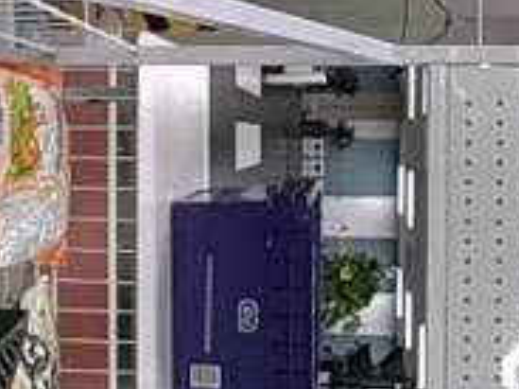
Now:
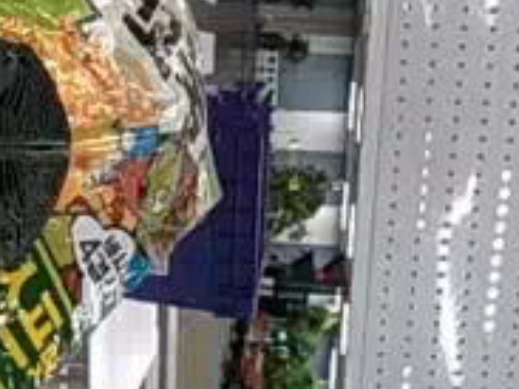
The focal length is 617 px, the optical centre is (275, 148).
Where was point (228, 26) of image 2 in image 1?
[273, 117]
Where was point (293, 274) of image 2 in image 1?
[349, 369]
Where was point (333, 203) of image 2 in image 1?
[387, 290]
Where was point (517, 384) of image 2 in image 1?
out of view
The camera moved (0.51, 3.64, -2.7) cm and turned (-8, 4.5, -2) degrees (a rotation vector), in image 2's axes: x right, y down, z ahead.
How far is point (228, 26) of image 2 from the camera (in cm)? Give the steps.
Match in image 1: (273, 117)
Lens distortion: small
Corrected for the turn = (273, 117) rotated by (8, -4.5, 2) degrees = (227, 28)
Disparity in y = 28 - 26 = 2 px, too small to triangulate
Depth ~ 970.2 cm
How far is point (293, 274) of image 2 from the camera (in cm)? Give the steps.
Match in image 1: (349, 369)
Lens distortion: small
Corrected for the turn = (349, 369) rotated by (8, -4.5, 2) degrees = (292, 276)
Disparity in y = 276 - 274 = 2 px, too small to triangulate
Depth ~ 916.4 cm
